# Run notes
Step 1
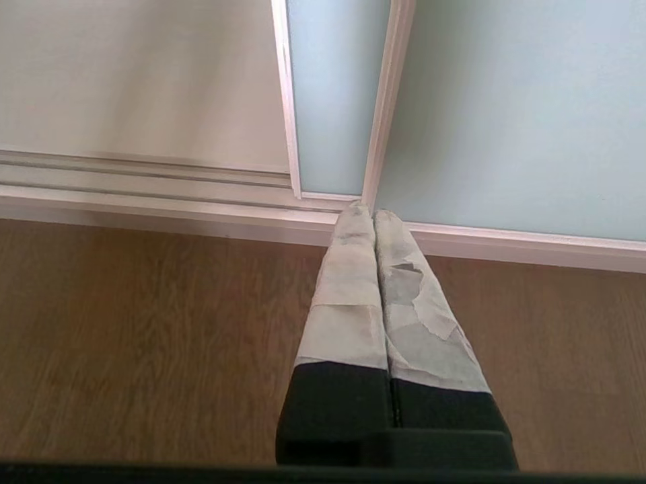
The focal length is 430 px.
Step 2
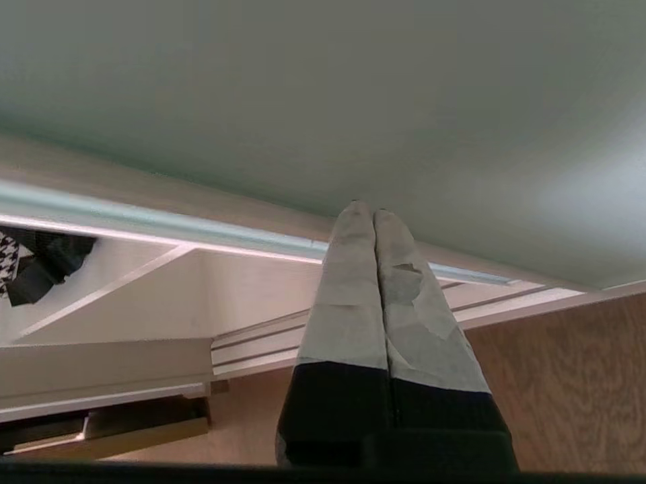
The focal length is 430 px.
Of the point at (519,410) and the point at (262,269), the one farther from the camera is the point at (262,269).
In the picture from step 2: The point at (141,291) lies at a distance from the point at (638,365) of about 98.0 centimeters.
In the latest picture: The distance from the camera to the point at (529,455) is 70.4 centimeters.
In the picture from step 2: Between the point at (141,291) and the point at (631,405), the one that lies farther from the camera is the point at (141,291).
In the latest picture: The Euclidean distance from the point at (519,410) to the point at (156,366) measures 77.4 centimeters.
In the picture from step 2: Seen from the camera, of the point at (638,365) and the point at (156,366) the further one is the point at (156,366).
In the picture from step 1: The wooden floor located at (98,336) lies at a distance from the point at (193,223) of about 24.3 centimeters.
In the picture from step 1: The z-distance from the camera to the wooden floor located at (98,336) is 72.8 centimeters.
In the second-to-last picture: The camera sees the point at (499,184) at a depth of 60.2 centimeters.
